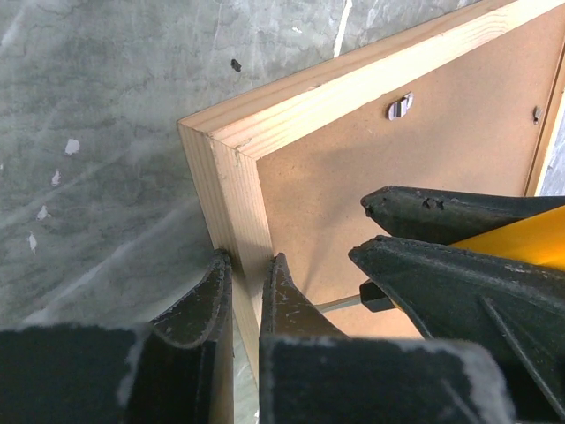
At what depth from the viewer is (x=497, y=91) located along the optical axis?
258 mm

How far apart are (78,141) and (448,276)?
10.8 centimetres

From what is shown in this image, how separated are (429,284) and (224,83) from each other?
0.298 ft

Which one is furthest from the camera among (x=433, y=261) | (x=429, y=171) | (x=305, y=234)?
(x=429, y=171)

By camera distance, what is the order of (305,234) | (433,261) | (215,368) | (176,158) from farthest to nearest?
(305,234), (176,158), (433,261), (215,368)

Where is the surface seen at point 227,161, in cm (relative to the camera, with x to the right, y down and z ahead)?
(-1.7, -1.6, 11.7)

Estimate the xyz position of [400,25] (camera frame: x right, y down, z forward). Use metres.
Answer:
(0.055, -0.087, 0.179)

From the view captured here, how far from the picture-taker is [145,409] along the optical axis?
1.77 inches

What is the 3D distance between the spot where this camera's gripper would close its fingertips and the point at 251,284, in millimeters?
11

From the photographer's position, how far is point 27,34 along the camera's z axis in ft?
0.290

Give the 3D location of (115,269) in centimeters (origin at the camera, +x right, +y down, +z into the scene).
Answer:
(-5.6, 1.9, 12.5)

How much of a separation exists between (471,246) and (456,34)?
0.116 meters

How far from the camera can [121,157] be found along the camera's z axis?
0.373 feet

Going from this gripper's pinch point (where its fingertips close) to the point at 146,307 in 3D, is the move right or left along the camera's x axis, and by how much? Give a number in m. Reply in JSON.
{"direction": "left", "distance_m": 0.040}

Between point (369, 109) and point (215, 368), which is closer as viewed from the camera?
point (215, 368)

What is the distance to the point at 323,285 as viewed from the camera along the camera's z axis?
207 millimetres

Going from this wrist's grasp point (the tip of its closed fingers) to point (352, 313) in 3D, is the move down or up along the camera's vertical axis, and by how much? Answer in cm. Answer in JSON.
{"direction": "down", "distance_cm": 4.4}

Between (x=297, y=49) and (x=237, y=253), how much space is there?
0.079 meters

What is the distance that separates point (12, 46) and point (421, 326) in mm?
136

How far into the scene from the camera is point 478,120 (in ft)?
0.838

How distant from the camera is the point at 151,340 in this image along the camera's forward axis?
0.132ft

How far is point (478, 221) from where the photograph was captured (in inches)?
4.48

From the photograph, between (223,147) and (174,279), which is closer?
(223,147)

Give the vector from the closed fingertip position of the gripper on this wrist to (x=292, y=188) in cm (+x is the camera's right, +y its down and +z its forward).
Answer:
(1.5, -2.8, 1.2)

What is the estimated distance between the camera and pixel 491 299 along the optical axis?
0.103m

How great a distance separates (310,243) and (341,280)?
45mm

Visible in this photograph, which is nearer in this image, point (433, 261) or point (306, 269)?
point (433, 261)
